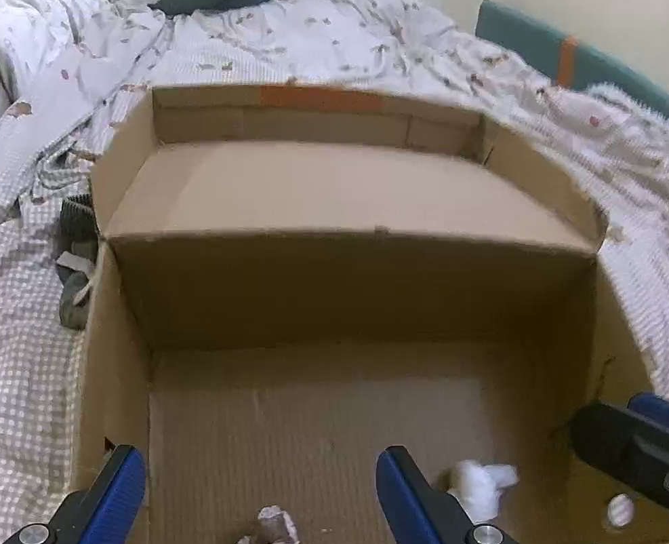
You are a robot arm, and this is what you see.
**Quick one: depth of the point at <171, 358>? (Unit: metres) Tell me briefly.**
Roughly 0.239 m.

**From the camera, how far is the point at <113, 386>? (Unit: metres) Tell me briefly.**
0.153 m, roughly.

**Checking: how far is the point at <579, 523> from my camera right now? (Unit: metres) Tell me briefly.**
Close to 0.211 m.

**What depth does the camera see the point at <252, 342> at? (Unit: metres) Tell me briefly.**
0.250 m from the camera.

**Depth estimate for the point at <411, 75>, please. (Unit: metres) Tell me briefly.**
Maybe 0.875 m.

